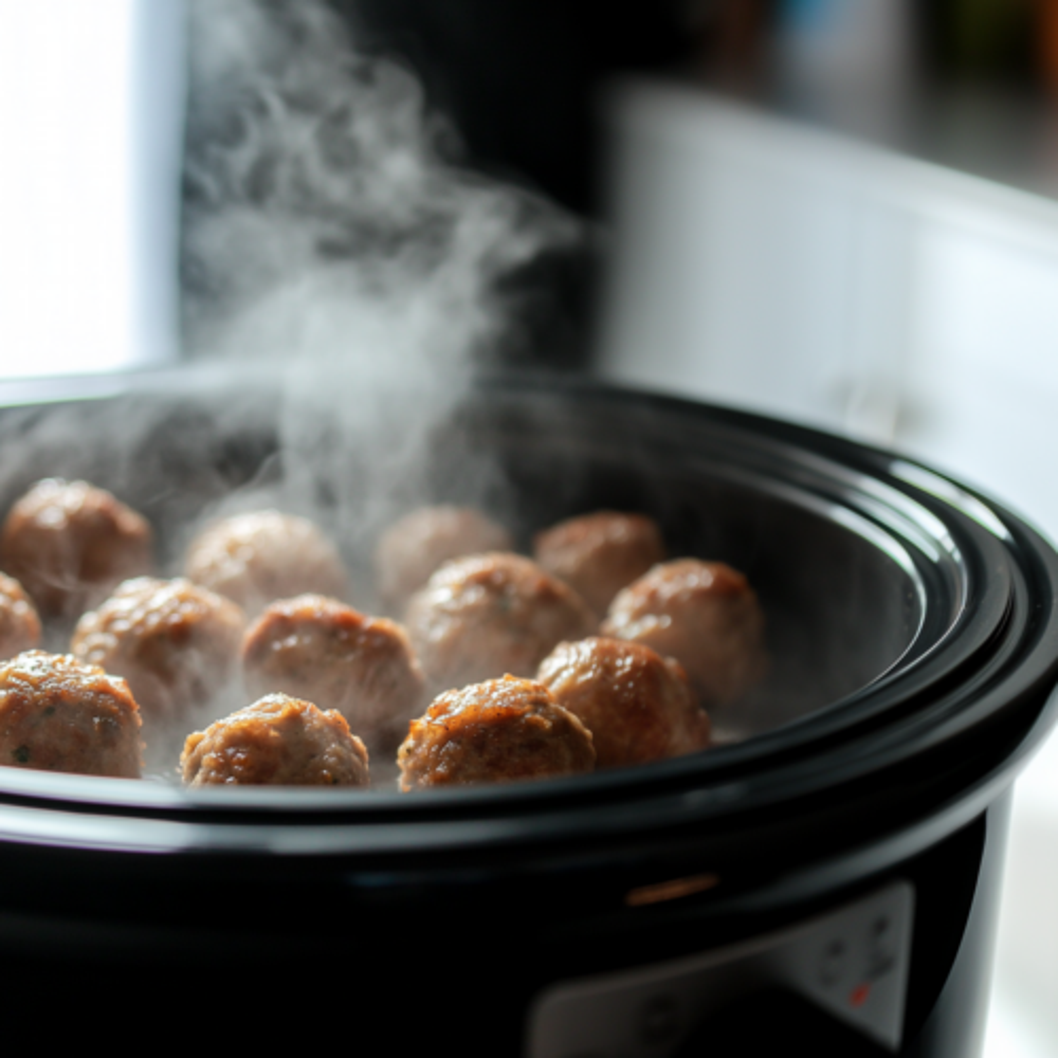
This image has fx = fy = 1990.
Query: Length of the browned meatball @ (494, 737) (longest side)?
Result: 39 mm end to end.
